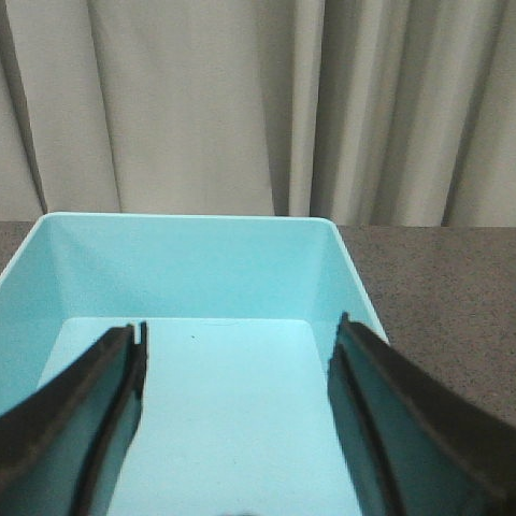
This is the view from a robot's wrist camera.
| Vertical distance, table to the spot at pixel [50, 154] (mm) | 92 |
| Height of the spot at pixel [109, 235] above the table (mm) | 87 |
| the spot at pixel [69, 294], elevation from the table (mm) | 30 |
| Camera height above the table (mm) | 294 |
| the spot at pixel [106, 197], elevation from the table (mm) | 35 |
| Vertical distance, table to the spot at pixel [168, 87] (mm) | 164 |
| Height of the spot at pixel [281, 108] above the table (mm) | 142 |
